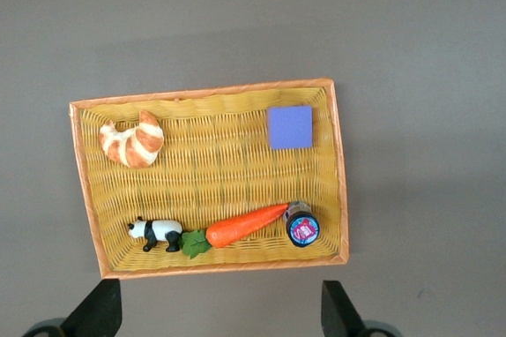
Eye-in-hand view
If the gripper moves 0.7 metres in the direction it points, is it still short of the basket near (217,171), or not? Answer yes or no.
no
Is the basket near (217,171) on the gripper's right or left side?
Easy: left.
